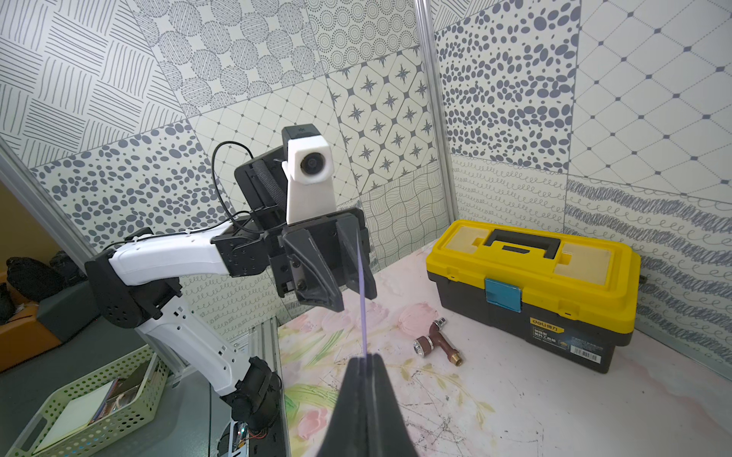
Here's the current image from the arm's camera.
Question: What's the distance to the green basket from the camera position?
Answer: Around 703 millimeters.

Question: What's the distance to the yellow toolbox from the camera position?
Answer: Around 468 millimeters.

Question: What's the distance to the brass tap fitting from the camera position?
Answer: Around 600 millimeters.

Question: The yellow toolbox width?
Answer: Around 222 millimeters.

